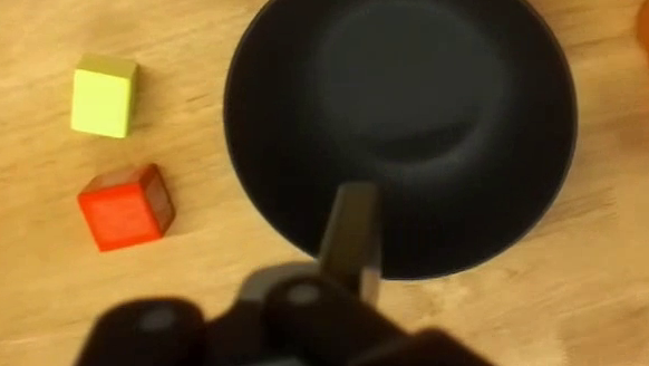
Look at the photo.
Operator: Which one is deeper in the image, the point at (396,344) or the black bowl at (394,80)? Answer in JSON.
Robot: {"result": "black bowl at (394,80)"}
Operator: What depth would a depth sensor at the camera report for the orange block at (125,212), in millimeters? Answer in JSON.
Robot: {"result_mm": 468}
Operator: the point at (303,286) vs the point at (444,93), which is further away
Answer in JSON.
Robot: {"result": "point at (444,93)"}
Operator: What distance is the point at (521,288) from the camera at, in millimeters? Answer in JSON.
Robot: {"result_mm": 495}
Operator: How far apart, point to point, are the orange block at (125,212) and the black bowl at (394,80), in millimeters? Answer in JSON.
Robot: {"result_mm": 163}
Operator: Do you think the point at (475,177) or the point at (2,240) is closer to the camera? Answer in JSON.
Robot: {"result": "point at (475,177)"}
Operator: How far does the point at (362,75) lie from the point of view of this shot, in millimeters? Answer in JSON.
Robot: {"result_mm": 448}
